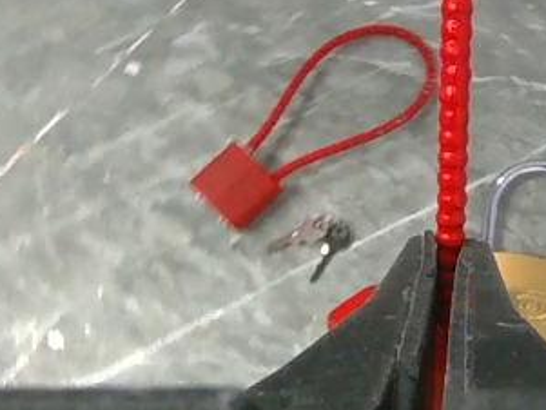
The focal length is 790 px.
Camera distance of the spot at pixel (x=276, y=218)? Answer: 41.0cm
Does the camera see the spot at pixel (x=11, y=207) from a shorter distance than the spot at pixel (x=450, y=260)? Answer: no
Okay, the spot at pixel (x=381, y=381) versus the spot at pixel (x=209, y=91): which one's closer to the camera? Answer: the spot at pixel (x=381, y=381)
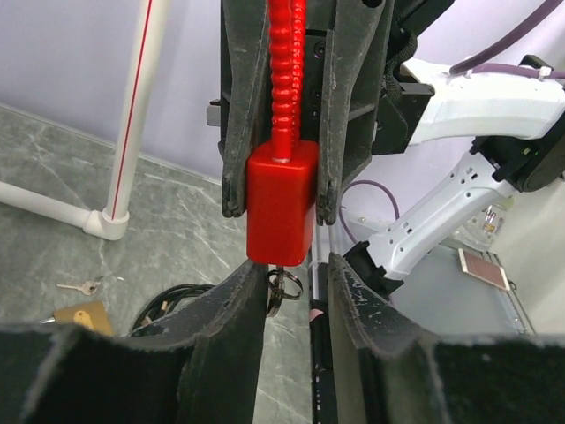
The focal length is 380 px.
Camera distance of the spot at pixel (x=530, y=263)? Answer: 125.5cm
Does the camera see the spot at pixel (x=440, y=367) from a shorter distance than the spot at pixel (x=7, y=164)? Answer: yes
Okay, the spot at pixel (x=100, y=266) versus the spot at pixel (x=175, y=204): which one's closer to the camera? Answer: the spot at pixel (x=100, y=266)
